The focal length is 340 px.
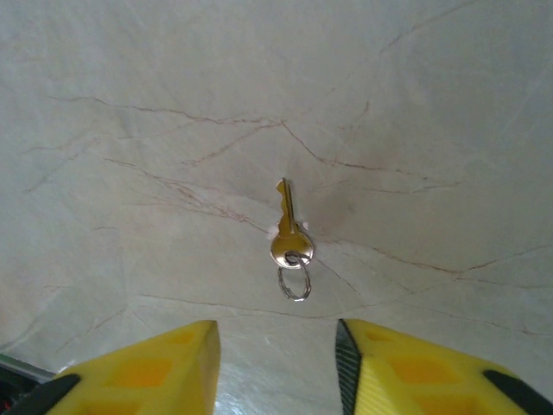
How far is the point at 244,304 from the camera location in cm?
13.6

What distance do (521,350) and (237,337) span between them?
0.101 m

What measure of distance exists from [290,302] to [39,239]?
0.162 metres

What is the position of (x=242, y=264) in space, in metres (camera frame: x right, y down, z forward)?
(-0.011, 0.021, 0.126)

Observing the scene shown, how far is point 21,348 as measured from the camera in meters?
0.310

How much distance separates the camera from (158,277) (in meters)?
0.156

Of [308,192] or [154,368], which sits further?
[308,192]

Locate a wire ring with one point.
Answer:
[295, 282]

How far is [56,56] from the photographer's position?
126 millimetres

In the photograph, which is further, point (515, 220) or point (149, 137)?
point (149, 137)

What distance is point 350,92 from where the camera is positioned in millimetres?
83

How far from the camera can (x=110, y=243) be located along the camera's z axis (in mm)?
163

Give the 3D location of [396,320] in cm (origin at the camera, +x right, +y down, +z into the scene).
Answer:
(3.9, 3.5, 10.5)

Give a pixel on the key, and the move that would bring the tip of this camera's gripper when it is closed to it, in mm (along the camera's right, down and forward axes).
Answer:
[289,233], offset (4, -27, 16)

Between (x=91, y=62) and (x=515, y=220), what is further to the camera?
(x=91, y=62)

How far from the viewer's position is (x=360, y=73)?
80mm

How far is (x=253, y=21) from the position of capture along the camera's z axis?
3.42 inches

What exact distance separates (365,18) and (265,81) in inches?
1.16

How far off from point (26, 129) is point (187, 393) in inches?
5.97
